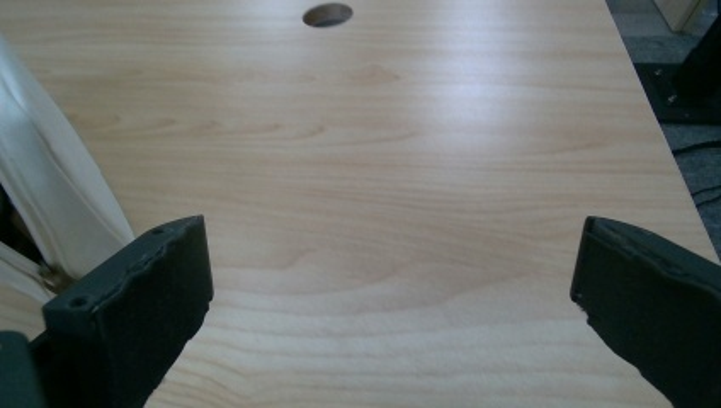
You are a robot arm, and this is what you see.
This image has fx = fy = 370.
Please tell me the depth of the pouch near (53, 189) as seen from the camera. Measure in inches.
6 inches
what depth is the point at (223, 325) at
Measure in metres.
0.18 metres
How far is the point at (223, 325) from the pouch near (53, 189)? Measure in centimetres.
9 centimetres
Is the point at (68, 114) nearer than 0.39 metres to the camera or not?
yes
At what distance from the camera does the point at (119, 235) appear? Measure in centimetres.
18 centimetres
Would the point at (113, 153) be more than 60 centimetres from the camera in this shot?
no
